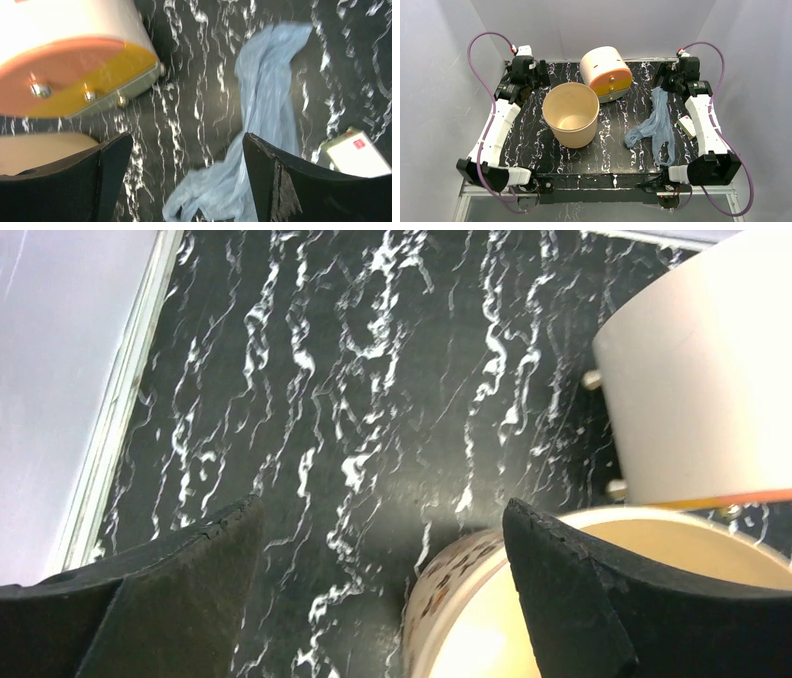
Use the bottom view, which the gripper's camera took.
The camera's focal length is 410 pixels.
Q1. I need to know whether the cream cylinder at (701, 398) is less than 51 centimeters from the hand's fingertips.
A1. yep

